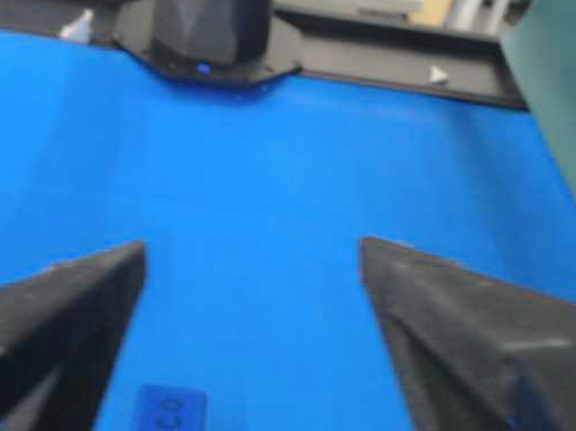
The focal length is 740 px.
Prompt: What's the distance from my viewpoint to the spot at pixel (417, 284) in centimetres?
Response: approx. 11.8 centimetres

Prompt: Say the depth of the spot at pixel (8, 381). I need it in centimetres.
Response: approx. 8.9 centimetres

Prompt: How far is the spot at pixel (169, 226) from me, looking through this camera in centimetres?
Response: approx. 56.7 centimetres

Prompt: Find the depth of the spot at pixel (72, 351). I need it in centimetres.
Response: approx. 11.2 centimetres

Prompt: Estimate the camera's range to the spot at pixel (457, 391). I need it in centimetres.
Response: approx. 12.4 centimetres

Prompt: Report the depth value at the spot at pixel (87, 98). I need it in centimetres.
Response: approx. 68.0 centimetres

Prompt: Can you tell how far the spot at pixel (51, 121) is from the camera in centimetres?
Response: approx. 64.3 centimetres

Prompt: What's the spatial distance between the spot at pixel (51, 121) and the spot at pixel (87, 98) in centimetres?
Response: approx. 5.0 centimetres

